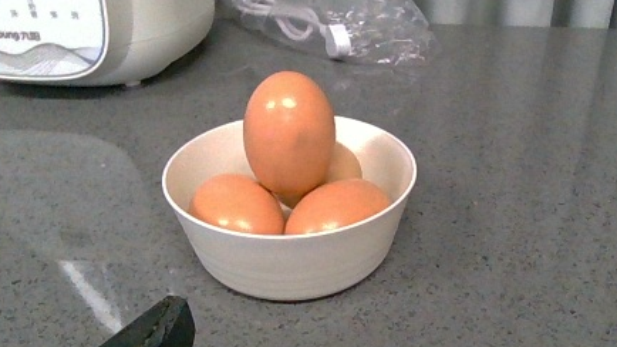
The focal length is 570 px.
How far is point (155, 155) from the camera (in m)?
0.375
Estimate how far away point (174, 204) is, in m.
0.234
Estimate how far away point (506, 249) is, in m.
0.294
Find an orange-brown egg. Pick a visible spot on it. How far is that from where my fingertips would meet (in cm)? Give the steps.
Where the fingertips would meet: pixel (411, 314), depth ≈ 10.0 cm
Orange-brown egg: pixel (231, 201), depth ≈ 25.2 cm
Forward = object depth - fingertip depth = 25.2 - 10.0 = 15.2 cm
Right of the fingertips ≈ -6.8 cm
Down from the fingertips ≈ -1.6 cm
Distance = sqrt(forward^2 + right^2 + down^2) = sqrt(15.2^2 + (-6.8)^2 + (-1.6)^2) = 16.7 cm
